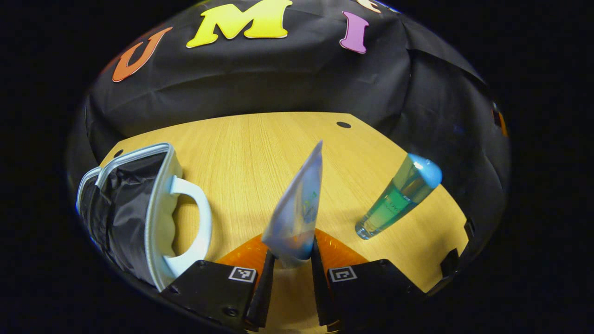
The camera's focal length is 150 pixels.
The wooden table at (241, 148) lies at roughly 0.296 metres from the camera.
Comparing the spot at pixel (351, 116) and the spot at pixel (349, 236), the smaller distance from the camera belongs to the spot at pixel (349, 236).
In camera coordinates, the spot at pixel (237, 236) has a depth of 0.149 metres.
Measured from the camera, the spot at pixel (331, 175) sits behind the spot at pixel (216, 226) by 0.095 metres.
